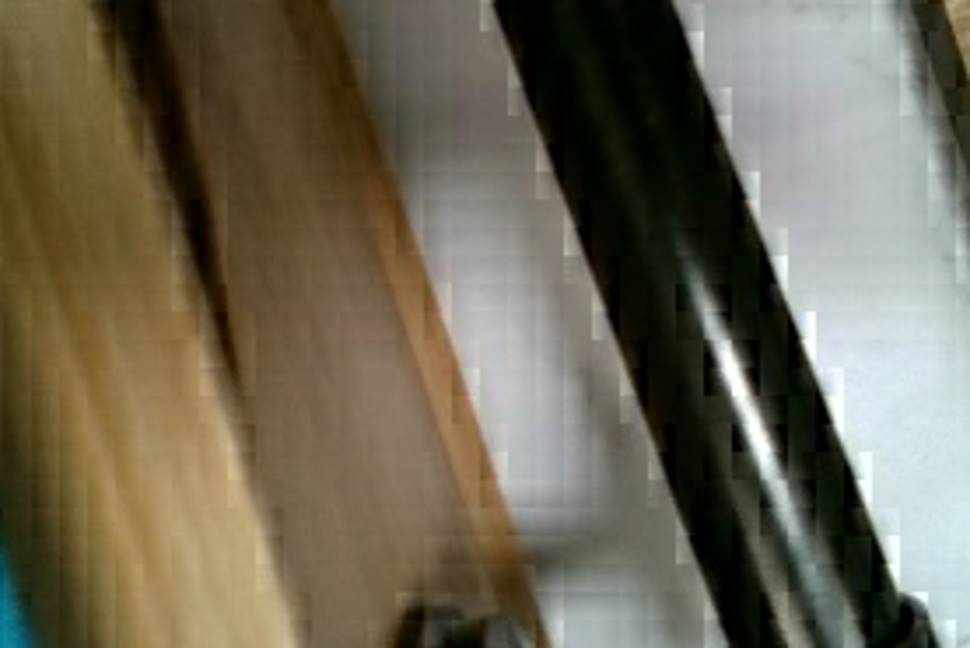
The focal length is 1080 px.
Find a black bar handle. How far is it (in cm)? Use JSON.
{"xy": [670, 264], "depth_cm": 12.1}
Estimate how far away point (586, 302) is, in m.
0.215
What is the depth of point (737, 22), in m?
0.214
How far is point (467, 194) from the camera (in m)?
0.218
